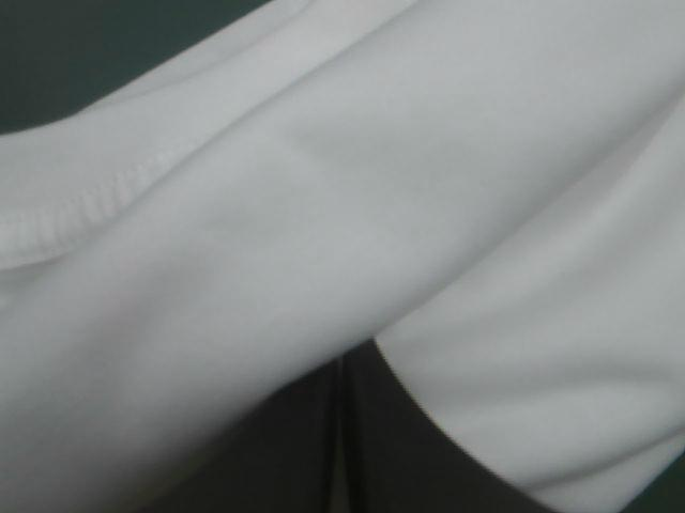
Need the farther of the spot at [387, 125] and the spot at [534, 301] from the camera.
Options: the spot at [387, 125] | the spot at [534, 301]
the spot at [534, 301]

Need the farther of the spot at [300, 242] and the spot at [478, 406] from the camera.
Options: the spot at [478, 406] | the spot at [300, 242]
the spot at [478, 406]

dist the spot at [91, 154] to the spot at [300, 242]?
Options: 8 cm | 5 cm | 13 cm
5 cm

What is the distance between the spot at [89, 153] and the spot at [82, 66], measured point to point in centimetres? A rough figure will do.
2 cm

